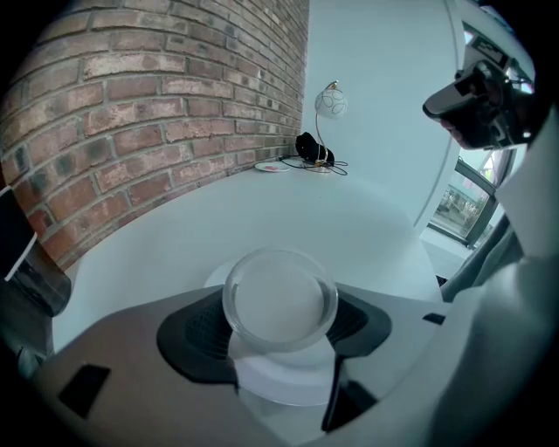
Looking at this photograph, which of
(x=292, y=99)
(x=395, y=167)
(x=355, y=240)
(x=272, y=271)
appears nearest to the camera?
(x=272, y=271)

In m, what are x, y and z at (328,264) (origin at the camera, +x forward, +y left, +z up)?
(0.175, -0.070, -0.063)

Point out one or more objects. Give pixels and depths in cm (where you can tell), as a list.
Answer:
- clear glass cup (279, 301)
- round white dish (219, 273): 13.3 cm

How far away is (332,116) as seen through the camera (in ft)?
1.387

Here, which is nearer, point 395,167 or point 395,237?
point 395,237

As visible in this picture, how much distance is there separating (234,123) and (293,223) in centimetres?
40.8

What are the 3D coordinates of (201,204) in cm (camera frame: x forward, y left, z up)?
(28.4, 18.4, 3.8)

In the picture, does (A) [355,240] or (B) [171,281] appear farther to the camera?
(A) [355,240]

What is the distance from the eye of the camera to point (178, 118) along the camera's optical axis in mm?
226

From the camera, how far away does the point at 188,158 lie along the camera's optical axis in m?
0.297

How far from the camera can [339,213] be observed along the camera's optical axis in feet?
0.960

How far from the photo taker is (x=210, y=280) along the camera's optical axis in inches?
4.89

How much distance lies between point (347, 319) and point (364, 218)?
0.907 feet

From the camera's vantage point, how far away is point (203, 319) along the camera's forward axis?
61 millimetres

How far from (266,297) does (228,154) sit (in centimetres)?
47.1

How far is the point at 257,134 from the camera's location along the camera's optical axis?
1.646 ft

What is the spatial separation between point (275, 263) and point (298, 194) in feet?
0.971

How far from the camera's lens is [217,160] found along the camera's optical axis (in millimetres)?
384
